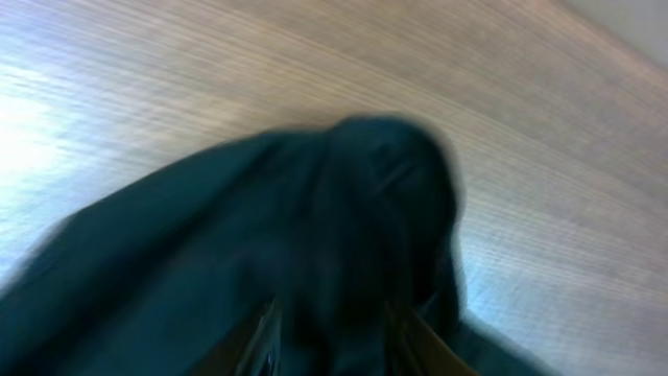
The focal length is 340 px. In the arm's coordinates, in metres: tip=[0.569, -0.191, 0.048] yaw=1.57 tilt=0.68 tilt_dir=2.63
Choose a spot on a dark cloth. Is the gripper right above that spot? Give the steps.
Dark cloth: pixel (305, 217)
Going straight down, the gripper lands at: (288, 283)
Gap right in the image: about 0.006 m
Gap up in the image: about 0.027 m
Image right, in the arm's axes = (cos(yaw), sin(yaw)) = (cos(1.57), sin(1.57)) = (0.001, 1.000)
Image up, in the arm's axes = (-sin(yaw), cos(yaw)) = (-1.000, 0.001)
Move = gap right * image right + gap up * image up = 0.006 * (0.001, 1.000) + 0.027 * (-1.000, 0.001) = (-0.027, 0.006) m
Goal = tip + move = (0.569, -0.191) + (-0.027, 0.006) = (0.542, -0.185) m
Length of the move = sqrt((-0.027)^2 + 0.006^2) = 0.028 m
Lined up (within 0.02 m)? 0.028 >= 0.02, so no
